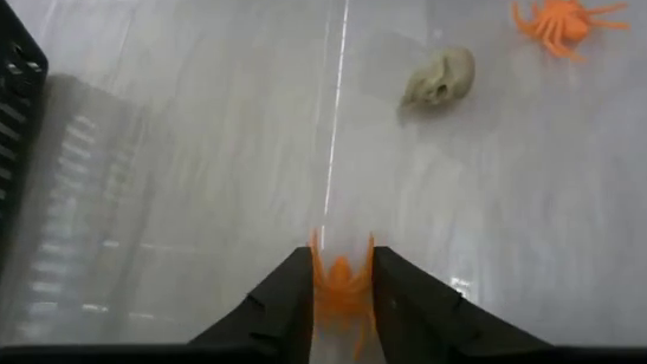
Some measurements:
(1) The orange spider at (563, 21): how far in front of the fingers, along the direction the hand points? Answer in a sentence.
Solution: To be level with the orange spider at (563, 21), the gripper must still advance 3.8 centimeters.
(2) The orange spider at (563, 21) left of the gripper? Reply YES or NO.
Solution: NO
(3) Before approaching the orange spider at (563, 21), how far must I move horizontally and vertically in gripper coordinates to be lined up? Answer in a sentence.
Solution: In gripper coordinates, pointing the fingers straight at the orange spider at (563, 21) calls for a shift of 7.2 centimeters to the right and 6.7 centimeters up.
